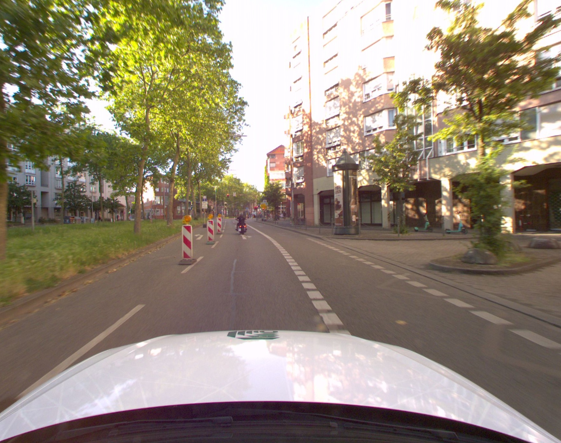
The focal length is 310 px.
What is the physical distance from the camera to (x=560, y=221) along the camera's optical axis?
819 inches

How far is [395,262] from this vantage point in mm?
9917

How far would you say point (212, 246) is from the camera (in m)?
14.6

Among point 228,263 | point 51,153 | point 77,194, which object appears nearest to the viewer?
point 51,153

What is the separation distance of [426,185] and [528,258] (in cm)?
1587

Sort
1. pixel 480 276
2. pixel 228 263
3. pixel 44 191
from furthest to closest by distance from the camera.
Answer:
pixel 44 191 > pixel 228 263 > pixel 480 276

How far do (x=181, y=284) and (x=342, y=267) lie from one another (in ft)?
14.9

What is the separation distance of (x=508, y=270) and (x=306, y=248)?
720 cm

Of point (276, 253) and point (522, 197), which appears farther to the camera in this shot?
point (522, 197)

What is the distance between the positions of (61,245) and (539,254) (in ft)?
48.1

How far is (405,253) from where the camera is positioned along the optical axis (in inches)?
462

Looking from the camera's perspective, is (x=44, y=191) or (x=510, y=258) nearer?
(x=510, y=258)

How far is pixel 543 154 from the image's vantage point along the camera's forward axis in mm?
16390

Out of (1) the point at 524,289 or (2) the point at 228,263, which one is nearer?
(1) the point at 524,289

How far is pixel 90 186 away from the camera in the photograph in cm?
6887

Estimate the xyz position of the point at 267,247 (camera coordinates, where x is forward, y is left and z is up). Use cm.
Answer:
(1407, 68, -117)

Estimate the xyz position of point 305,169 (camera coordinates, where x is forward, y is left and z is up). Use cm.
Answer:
(3220, -241, 528)

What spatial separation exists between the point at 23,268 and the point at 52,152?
2569 mm

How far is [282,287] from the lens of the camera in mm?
6609

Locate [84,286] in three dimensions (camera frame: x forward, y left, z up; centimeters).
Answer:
(638, 429, -140)

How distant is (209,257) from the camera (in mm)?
10811

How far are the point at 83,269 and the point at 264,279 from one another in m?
4.51

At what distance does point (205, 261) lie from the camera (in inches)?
389
